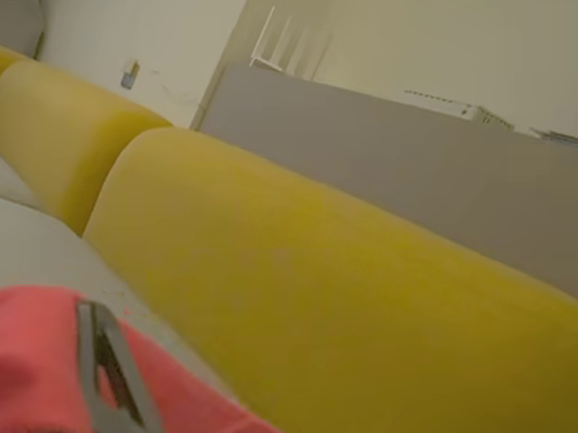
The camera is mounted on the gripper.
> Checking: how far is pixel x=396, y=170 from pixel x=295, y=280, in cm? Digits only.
40
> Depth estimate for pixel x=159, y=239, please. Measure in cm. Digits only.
141
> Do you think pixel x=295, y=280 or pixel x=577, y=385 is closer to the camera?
pixel x=577, y=385
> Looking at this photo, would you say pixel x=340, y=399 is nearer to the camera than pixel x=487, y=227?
Yes
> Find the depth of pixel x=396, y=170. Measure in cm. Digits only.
141
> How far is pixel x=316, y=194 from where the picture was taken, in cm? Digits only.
125
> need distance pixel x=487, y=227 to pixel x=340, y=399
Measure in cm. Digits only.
42
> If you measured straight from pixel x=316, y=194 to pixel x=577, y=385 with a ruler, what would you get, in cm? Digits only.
50
